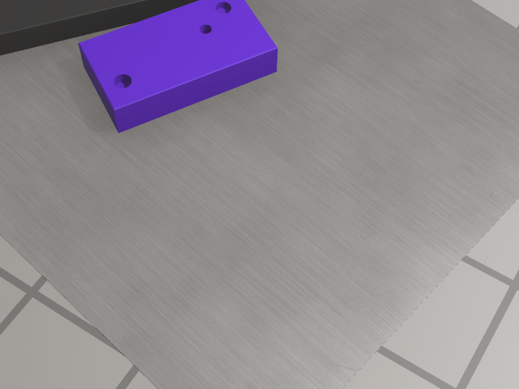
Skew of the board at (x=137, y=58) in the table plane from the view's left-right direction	27 degrees
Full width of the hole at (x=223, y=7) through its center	0.008 meters
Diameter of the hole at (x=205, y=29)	0.006 meters
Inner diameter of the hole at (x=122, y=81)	0.008 meters
